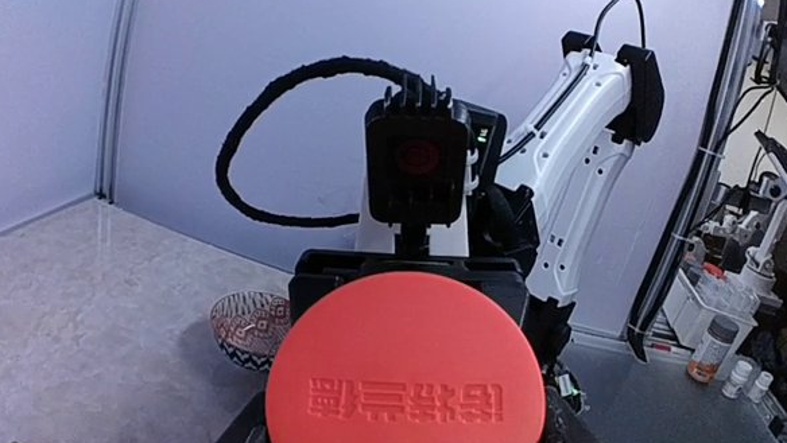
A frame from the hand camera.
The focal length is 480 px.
How far must the fingertips go to be at the cap at [404, 392] (cm)?
Answer:
1.9 centimetres
